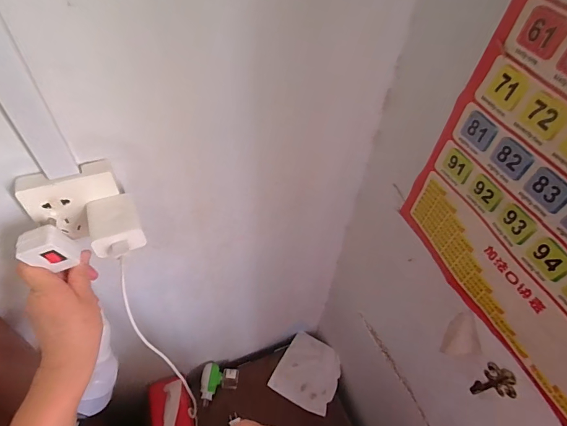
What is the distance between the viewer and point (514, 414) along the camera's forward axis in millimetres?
425

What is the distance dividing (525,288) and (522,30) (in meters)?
0.23

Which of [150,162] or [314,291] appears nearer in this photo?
[150,162]

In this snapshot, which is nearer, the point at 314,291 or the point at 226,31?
the point at 226,31

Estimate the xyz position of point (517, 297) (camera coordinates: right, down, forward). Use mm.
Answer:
(233, 84, 354)

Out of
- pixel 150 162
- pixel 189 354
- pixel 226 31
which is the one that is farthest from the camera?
pixel 189 354

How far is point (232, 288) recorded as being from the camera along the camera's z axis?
0.68 metres

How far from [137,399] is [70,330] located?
54.4cm

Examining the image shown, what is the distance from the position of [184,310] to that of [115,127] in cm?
39.7

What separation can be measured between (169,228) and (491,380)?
1.441ft

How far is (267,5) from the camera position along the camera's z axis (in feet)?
1.19

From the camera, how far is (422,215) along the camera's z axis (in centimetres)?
46.1

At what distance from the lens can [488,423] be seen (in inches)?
18.45

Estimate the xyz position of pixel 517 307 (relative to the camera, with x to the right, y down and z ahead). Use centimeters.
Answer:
(23.4, 9.4, 35.6)

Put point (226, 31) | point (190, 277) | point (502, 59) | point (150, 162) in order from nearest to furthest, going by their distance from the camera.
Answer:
point (502, 59), point (226, 31), point (150, 162), point (190, 277)

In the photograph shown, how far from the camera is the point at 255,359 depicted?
0.92 meters

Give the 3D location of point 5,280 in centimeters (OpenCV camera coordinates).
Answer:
(-33.0, 8.0, 42.2)

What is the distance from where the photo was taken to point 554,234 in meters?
0.30

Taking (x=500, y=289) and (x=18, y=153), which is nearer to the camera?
(x=18, y=153)

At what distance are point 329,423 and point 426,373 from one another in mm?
364

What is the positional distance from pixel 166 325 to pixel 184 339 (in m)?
0.10

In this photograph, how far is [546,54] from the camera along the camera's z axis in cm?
27.6

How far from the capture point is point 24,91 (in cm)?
28.8
